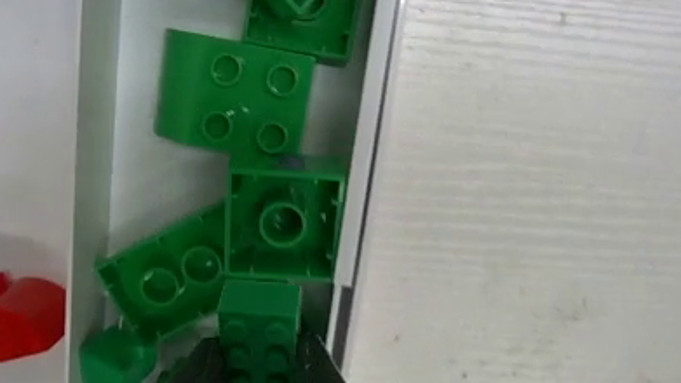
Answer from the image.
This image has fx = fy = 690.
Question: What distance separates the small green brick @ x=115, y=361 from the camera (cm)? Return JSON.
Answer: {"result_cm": 21.6}

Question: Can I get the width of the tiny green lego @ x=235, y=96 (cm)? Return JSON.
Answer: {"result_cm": 3.0}

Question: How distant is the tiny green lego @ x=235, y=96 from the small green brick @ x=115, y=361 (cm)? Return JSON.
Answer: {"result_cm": 9.0}

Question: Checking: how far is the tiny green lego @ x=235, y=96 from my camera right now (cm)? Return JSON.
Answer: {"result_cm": 19.4}

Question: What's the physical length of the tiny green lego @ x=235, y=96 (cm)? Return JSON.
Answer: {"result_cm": 4.4}

